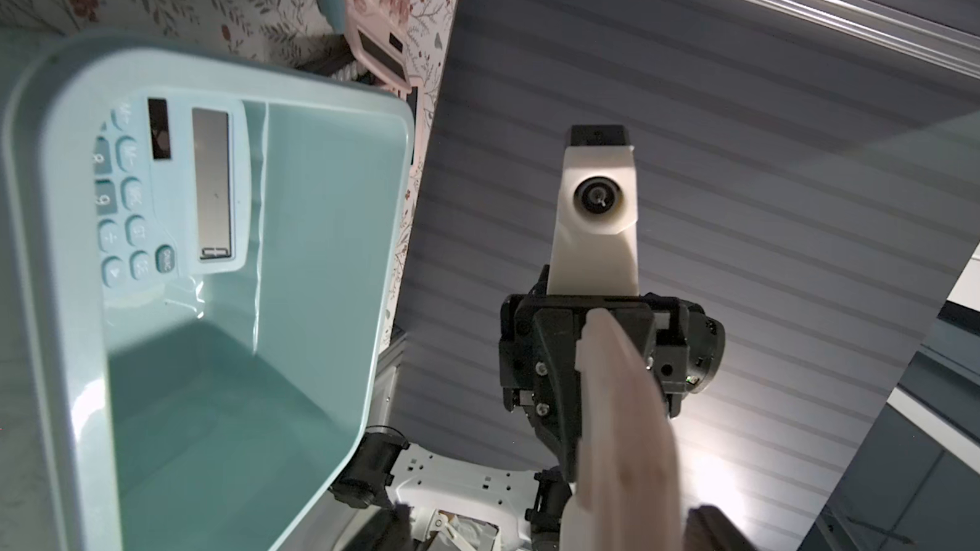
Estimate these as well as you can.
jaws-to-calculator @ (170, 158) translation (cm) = 22.1 left, then 4.3 up, then 19.3 forward
